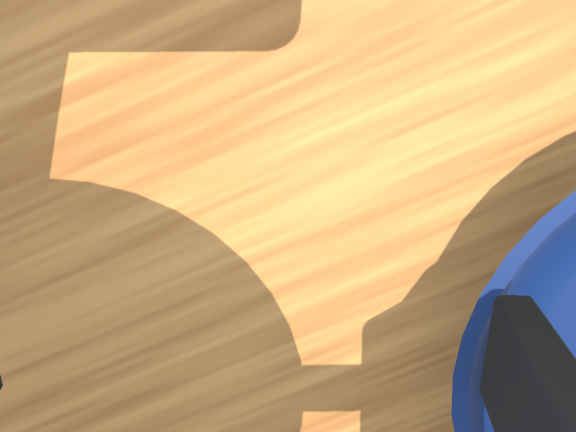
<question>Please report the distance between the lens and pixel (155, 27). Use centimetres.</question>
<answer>10.4 cm</answer>
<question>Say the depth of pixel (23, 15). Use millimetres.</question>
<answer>103 mm</answer>
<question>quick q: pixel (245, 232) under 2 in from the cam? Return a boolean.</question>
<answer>False</answer>
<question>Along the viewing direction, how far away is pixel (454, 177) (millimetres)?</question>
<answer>114 mm</answer>
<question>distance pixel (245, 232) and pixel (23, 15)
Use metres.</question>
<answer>0.050 m</answer>
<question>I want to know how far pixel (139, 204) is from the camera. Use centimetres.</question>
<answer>11.4 cm</answer>
